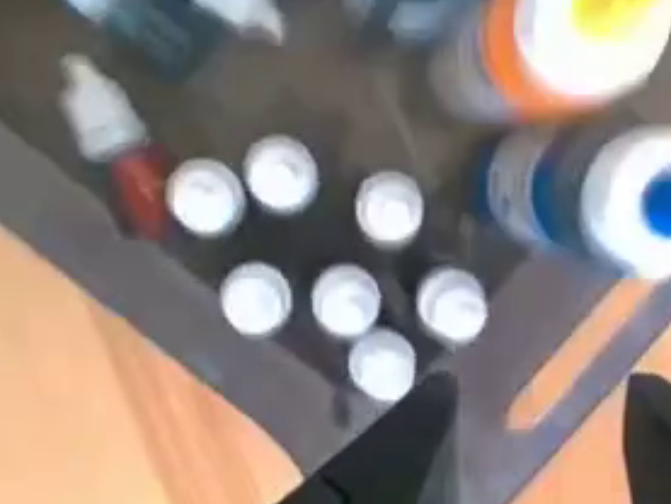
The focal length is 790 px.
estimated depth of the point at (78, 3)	21.9 cm.
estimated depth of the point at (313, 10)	22.8 cm.
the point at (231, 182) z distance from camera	19.9 cm.
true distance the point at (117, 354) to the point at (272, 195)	7.5 cm.
